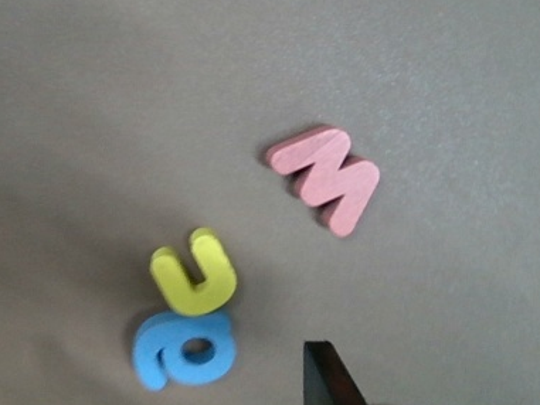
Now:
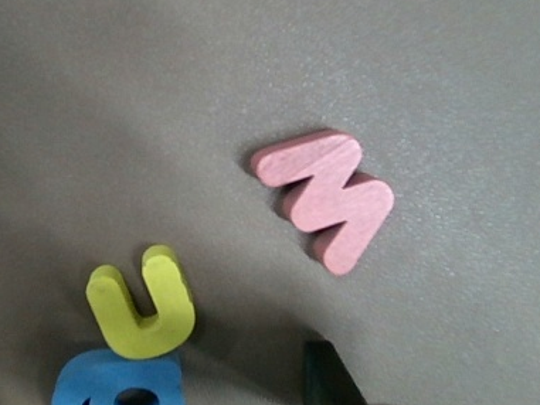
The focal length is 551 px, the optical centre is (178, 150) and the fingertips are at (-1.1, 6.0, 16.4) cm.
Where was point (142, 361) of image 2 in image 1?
[199, 317]
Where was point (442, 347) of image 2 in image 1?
[433, 285]
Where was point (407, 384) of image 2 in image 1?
[408, 315]
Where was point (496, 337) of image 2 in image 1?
[477, 272]
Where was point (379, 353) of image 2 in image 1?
[382, 294]
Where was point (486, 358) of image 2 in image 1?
[470, 291]
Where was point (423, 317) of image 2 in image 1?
[414, 263]
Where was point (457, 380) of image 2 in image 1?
[447, 309]
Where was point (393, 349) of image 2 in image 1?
[393, 289]
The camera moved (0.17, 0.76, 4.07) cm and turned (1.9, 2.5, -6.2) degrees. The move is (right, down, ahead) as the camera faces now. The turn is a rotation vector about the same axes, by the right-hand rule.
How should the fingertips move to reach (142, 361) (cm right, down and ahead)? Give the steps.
Match in image 1: (199, 317)
Lens distortion: small
Without the rotation = (199, 317) rotated by (-1.9, -2.5, 6.2) degrees = (156, 337)
Shift in y = 337 - 361 = -24 px
Pixels from centre = 337 - 150 = 187 px
Depth = (focal length · move down - pixels from centre · move ahead) / shift = (551 · 0.76 - 187 · 4.07) / (-24) = (418.76 - 761.09) / (-24) = -342.33 / (-24) = 14.3 cm
Right of the camera = (x - centre x) · depth / focal length = (142 - 178) · 14.3 / 551 = -0.9 cm
Down from the camera = (y - centre y) · depth / focal length = (361 - 150) · 14.3 / 551 = 5.5 cm
From the fingertips = (right, down, depth) - fingertips = (-0.9, 5.5, 14.3) - (-1.1, 6.0, 16.4) = (0.2, -0.5, -2.1) cm
Between the fingers? yes
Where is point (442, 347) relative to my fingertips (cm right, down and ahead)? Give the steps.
Match in image 1: (433, 285)
Lens distortion: small
Without the rotation = (433, 285) rotated by (-1.9, -2.5, 6.2) degrees = (390, 327)
Shift in x = 390 - 442 = -52 px
Pixels from centre = 390 - 178 = 212 px
Depth = (focal length · move right - pixels from centre · move ahead) / shift = (551 · 0.17 - 212 · 4.07) / (-52) = (93.67 - 862.84) / (-52) = -769.17 / (-52) = 14.8 cm
Right of the camera ≈ 7.2 cm
Down from the camera ≈ 5.4 cm
From the fingertips = (right, down, depth) - fingertips = (7.2, 5.4, 14.8) - (-1.1, 6.0, 16.4) = (8.3, -0.6, -1.6) cm
Between the fingers? no
